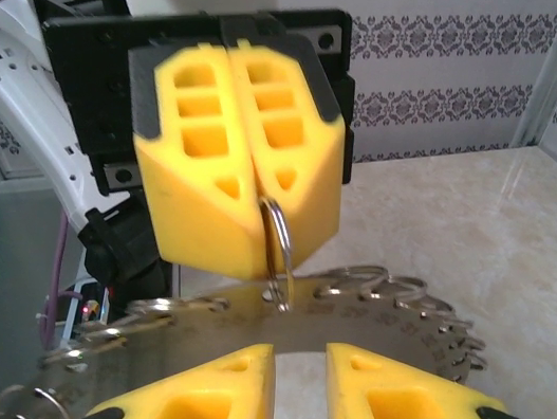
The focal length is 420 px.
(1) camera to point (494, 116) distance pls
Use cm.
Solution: 83.5 centimetres
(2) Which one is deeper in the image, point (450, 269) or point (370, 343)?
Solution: point (450, 269)
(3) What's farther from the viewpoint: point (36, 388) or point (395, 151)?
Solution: point (395, 151)
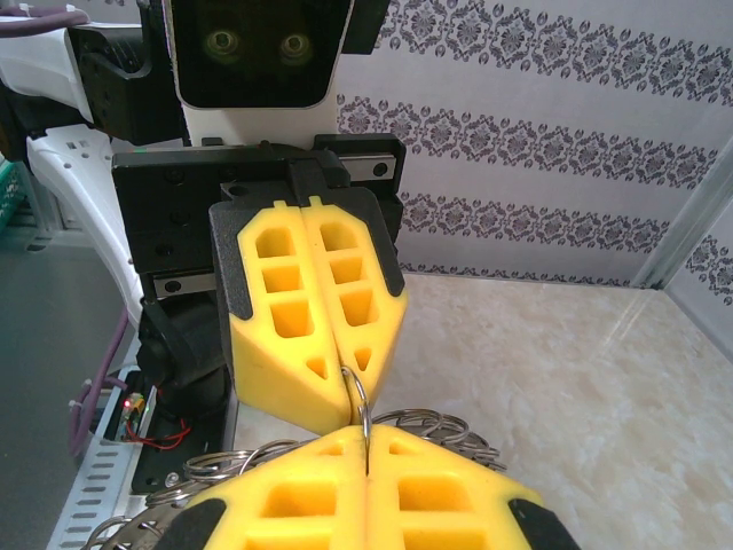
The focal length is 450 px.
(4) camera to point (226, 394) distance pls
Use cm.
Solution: 45.7 centimetres
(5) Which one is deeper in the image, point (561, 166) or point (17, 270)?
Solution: point (561, 166)
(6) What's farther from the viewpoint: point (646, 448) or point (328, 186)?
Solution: point (646, 448)
